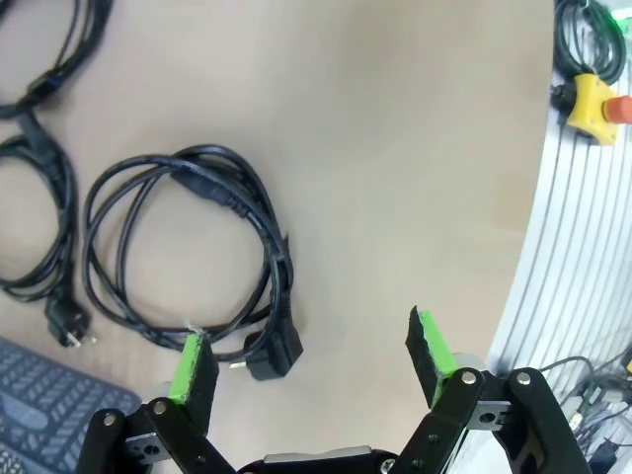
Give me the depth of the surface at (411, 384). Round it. Looks like 29 cm.
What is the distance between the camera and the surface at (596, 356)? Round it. Maybe 47 cm.
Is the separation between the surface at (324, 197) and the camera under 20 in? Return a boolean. true
